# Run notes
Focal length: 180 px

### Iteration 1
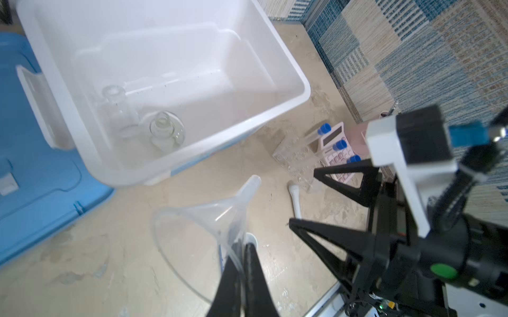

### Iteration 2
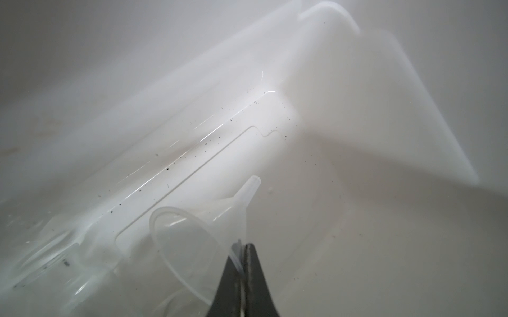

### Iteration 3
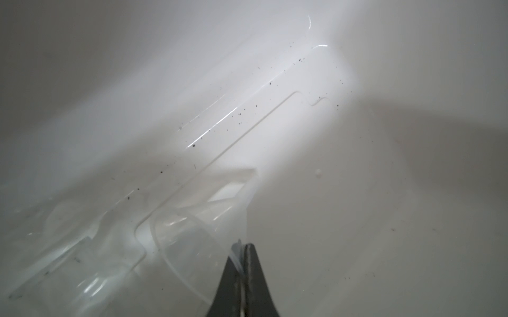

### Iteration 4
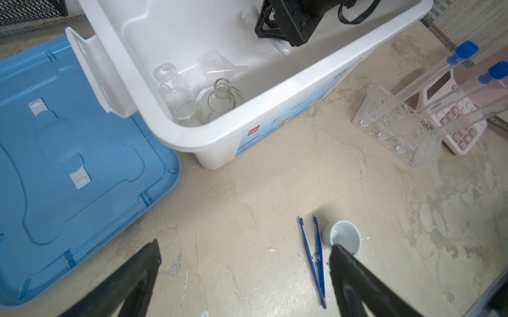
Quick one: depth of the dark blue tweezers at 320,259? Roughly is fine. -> It's 25 cm away.
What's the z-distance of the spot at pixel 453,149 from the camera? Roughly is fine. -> Roughly 34 cm from the viewpoint.
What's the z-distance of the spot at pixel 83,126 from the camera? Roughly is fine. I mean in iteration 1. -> Depth: 17 cm.
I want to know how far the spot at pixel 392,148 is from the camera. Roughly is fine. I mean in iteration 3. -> I'd say 18 cm.
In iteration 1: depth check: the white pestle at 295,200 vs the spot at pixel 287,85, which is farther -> The white pestle at 295,200 is further.
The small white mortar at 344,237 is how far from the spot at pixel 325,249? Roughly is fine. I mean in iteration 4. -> approx 3 cm
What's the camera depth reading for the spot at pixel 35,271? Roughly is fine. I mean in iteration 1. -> It's 25 cm away.
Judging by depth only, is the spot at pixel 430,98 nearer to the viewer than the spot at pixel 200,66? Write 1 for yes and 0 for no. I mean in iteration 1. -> 0
